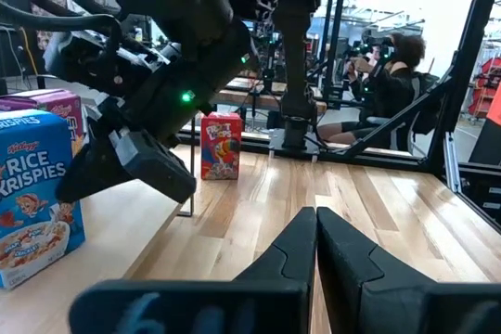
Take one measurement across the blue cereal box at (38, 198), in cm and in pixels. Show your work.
Physical size: about 13.4 cm
Edge pixels: (38, 111), (38, 271)
Size in the image = 271 - 111 = 160 px
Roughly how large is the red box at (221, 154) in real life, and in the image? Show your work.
Physical size: about 12.6 cm
Edge pixels: (221, 114), (221, 179)
Size in the image = 179 - 114 = 65 px
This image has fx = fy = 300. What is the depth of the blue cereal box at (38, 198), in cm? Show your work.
Depth = focal length * physical size / size in the image = 300 * 13.4 / 160 = 25.1 cm
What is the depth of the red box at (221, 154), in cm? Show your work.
Depth = focal length * physical size / size in the image = 300 * 12.6 / 65 = 58.2 cm
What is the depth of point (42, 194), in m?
0.241
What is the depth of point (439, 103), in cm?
72.9
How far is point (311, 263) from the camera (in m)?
0.066
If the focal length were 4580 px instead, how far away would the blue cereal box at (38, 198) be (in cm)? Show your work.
Depth = focal length * physical size / size in the image = 4580 * 13.4 / 160 = 383.6 cm
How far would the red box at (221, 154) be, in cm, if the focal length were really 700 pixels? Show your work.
Depth = focal length * physical size / size in the image = 700 * 12.6 / 65 = 135.7 cm
